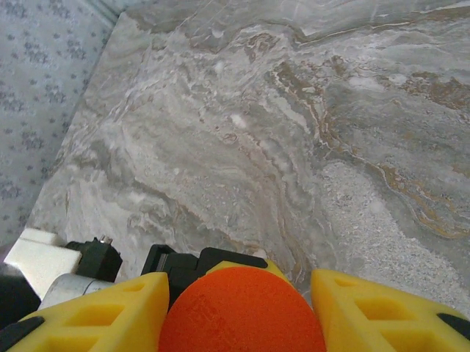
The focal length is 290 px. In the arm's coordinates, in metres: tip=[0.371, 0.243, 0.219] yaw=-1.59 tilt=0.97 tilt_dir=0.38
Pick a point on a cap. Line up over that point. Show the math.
Cap: at (242, 314)
Spot straight below the gripper: (239, 284)
Error right in the picture ~ 0.005 m
Error up in the picture ~ -0.008 m
Picture right, in the arm's axes = (cos(yaw), sin(yaw)) = (cos(-1.59), sin(-1.59)) = (-0.019, -1.000)
Picture up, in the arm's axes = (-sin(yaw), cos(yaw)) = (1.000, -0.019)
Move = error right * picture right + error up * picture up = 0.005 * (-0.019, -1.000) + (-0.008) * (1.000, -0.019) = (-0.008, -0.005) m
Goal = tip + move = (0.371, 0.243) + (-0.008, -0.005) = (0.363, 0.238) m
Length of the move = sqrt((-0.008)**2 + (-0.005)**2) = 0.009 m
Lined up before the move (within 0.02 m)? 0.009 < 0.02, so yes
